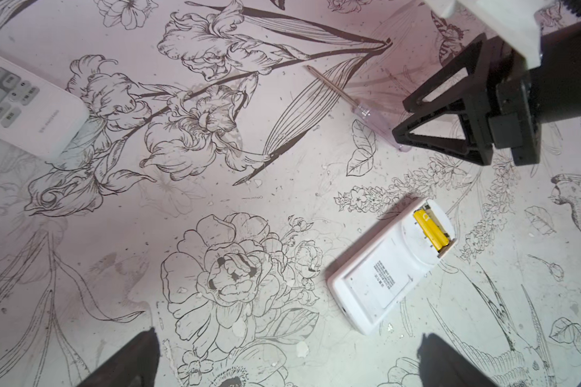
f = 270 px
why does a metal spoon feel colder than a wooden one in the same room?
metal conducts heat away from your hand faster than wood does.

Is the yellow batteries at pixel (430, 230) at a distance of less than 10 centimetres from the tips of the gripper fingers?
No.

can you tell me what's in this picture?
a black robot gripper is over a tabletop where a white remote lies with its battery compartment open, along with a screwdriver and part of another white device.

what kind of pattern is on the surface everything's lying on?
it has dark line drawings of flowers and leaves on a pale background.

